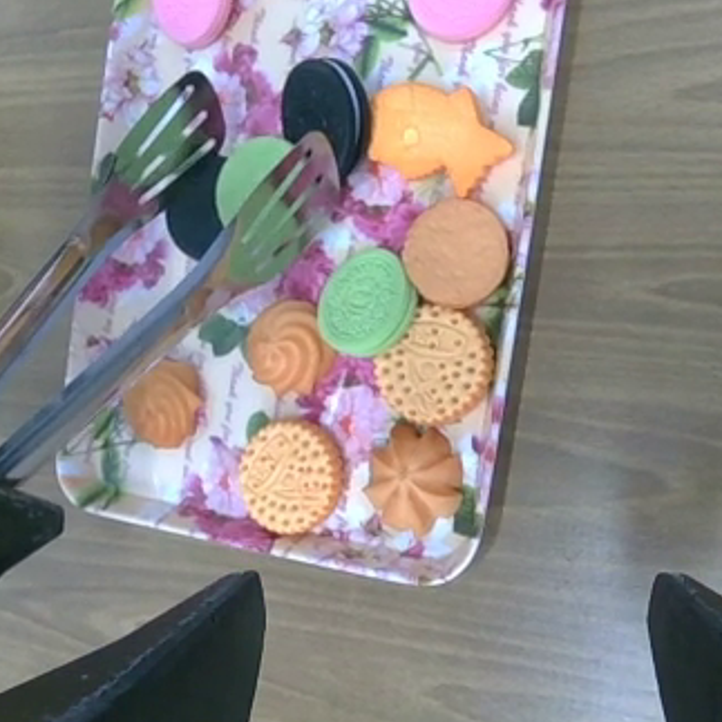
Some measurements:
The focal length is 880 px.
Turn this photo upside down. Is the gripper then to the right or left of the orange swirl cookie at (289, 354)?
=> Left.
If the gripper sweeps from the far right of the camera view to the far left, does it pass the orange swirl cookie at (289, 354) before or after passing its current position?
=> After.
